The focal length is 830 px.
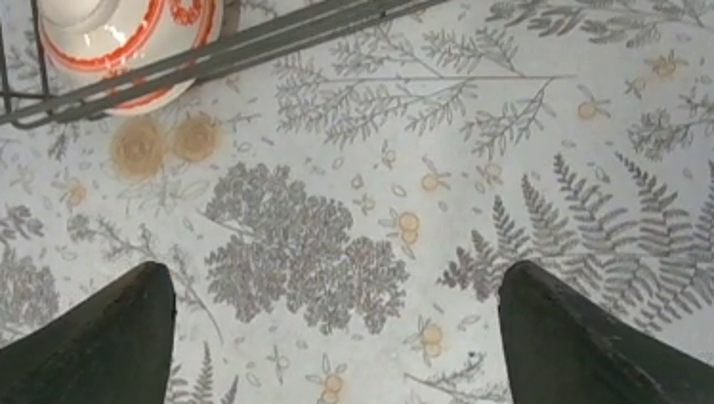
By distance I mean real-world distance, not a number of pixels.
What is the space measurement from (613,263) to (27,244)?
359 millimetres

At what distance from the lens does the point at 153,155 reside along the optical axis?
502 mm

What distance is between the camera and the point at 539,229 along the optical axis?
421 millimetres

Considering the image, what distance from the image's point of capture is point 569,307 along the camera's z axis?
0.116 metres

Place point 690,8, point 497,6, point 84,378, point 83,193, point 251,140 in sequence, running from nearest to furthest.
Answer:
point 84,378, point 690,8, point 497,6, point 251,140, point 83,193

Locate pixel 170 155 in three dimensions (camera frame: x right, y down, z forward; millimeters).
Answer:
(-113, -28, 498)

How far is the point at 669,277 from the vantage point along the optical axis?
1.306 feet

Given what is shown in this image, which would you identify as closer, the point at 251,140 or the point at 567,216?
the point at 567,216

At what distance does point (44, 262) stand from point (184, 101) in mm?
139

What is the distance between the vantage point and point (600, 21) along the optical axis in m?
0.419

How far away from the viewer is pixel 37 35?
0.541m

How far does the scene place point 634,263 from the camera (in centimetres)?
40.4

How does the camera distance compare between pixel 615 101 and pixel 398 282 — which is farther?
pixel 398 282

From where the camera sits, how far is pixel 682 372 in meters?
0.094

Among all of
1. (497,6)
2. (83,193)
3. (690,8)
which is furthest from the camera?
(83,193)

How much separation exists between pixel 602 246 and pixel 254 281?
0.190 meters

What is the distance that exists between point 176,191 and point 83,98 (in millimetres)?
87

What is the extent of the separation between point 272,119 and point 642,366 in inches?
15.59

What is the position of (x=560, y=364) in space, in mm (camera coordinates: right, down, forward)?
(27, 21, 110)

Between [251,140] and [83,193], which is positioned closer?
[251,140]

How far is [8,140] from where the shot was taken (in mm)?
541

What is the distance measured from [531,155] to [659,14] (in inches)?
3.69

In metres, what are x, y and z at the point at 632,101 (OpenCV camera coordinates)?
(0.137, -0.050, 0.411)
